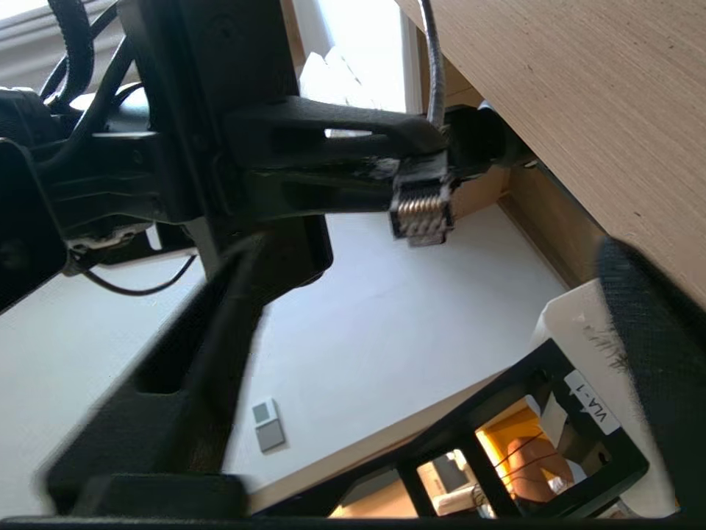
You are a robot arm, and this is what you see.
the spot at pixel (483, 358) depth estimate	1.62 m.
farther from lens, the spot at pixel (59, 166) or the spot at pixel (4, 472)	The spot at pixel (4, 472).
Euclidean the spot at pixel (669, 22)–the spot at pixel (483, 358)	1.52 m.
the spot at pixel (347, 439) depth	1.55 m.
